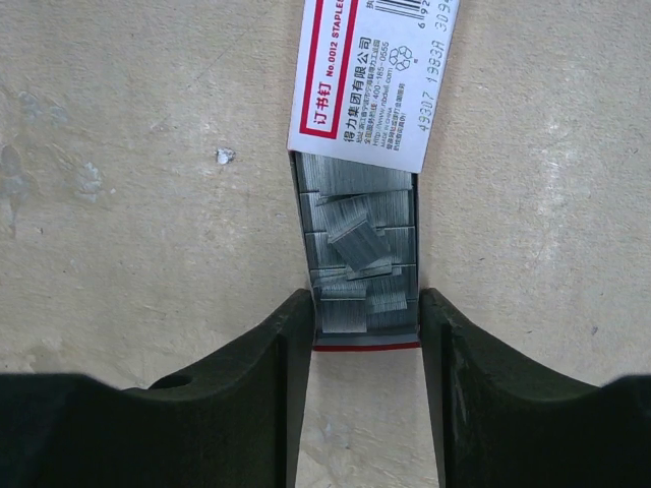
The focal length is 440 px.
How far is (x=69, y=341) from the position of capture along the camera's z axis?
0.171m

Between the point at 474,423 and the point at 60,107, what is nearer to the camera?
the point at 474,423

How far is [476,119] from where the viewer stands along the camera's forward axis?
128mm

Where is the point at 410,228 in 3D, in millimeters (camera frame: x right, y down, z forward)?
(26, -5, 132)

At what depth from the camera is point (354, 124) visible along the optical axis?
4.68 inches

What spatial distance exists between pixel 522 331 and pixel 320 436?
0.089 m

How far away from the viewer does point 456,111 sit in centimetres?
12.8

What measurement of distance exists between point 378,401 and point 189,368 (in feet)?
0.332

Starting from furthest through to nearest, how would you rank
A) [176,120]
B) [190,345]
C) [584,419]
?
[190,345] > [176,120] > [584,419]

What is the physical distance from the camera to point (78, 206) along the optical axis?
5.96 inches

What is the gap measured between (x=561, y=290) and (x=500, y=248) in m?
0.027

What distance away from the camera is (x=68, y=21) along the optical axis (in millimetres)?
132

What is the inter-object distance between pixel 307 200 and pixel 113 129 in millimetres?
64

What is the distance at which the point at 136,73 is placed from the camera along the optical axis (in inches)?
5.30

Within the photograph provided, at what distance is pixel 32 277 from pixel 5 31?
7.8 centimetres

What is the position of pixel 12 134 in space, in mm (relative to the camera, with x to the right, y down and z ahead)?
(-95, -33, 145)

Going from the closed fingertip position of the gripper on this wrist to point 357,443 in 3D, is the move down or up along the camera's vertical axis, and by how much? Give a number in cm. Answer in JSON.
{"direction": "down", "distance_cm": 6.3}

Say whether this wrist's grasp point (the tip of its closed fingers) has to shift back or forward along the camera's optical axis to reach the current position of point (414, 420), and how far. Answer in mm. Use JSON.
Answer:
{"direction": "forward", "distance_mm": 20}

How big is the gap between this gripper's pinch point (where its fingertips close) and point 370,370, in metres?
0.032

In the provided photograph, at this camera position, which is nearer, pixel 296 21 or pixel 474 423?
pixel 474 423

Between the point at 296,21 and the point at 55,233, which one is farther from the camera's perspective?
the point at 55,233

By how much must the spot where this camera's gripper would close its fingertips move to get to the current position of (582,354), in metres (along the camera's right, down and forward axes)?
(0.079, 0.023, 0.002)

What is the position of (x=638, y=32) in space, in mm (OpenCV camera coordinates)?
(87, -59, 115)

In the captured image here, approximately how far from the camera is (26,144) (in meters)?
0.146

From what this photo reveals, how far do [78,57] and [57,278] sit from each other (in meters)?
0.074

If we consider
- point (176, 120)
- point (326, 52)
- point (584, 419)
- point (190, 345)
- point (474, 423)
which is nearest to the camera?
point (584, 419)

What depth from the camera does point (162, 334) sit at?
0.544 ft
